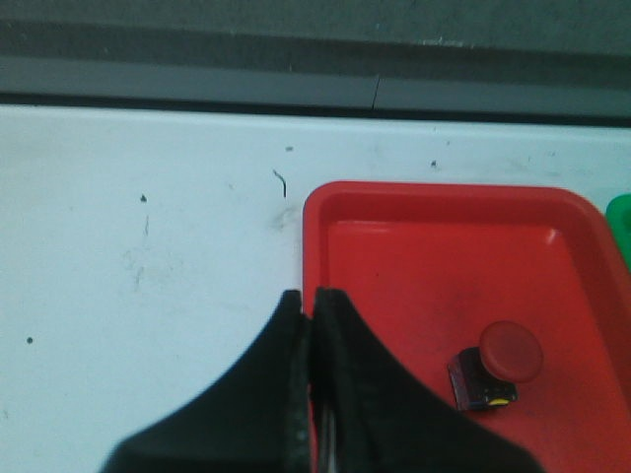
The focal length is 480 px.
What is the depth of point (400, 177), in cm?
47.7
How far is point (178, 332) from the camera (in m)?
0.366
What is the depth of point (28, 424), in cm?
32.1
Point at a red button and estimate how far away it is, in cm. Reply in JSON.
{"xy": [497, 363], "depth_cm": 28.6}
